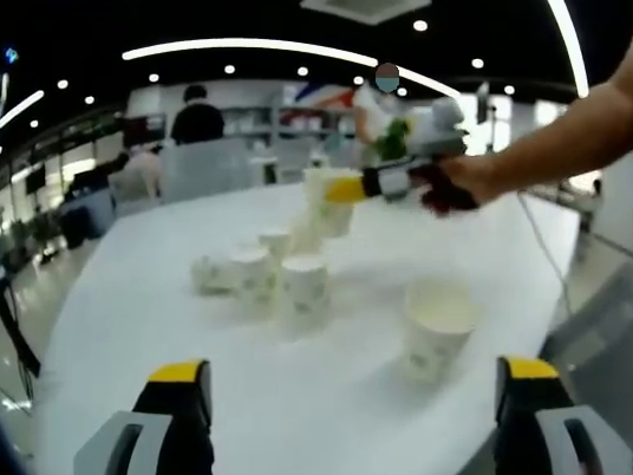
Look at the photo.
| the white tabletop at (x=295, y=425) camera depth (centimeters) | 17.0 |
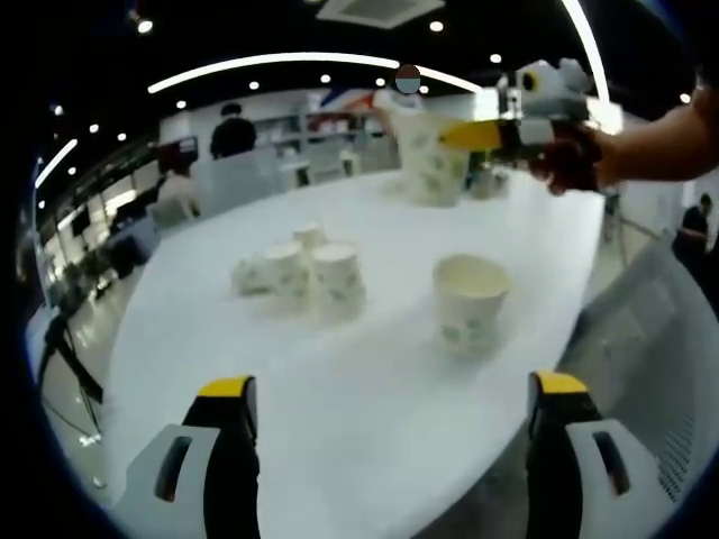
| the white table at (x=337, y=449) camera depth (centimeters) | 15.5 |
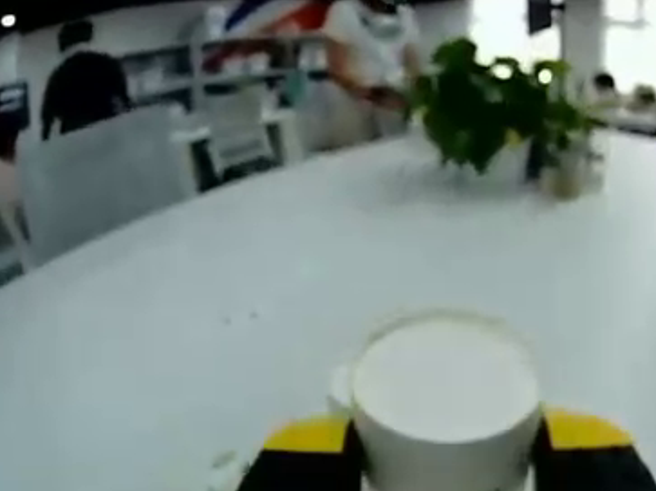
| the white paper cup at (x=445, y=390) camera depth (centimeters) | 8.8 |
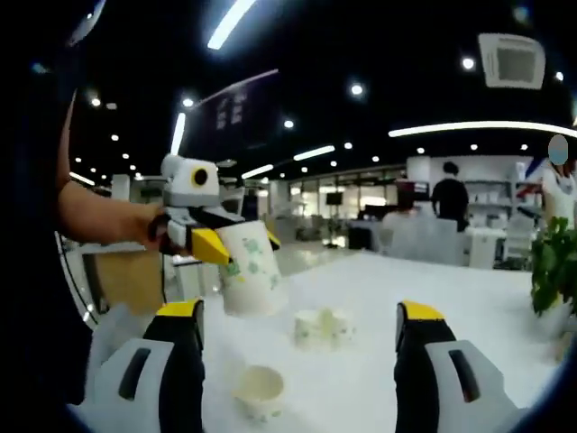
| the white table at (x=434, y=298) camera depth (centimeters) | 51.5 |
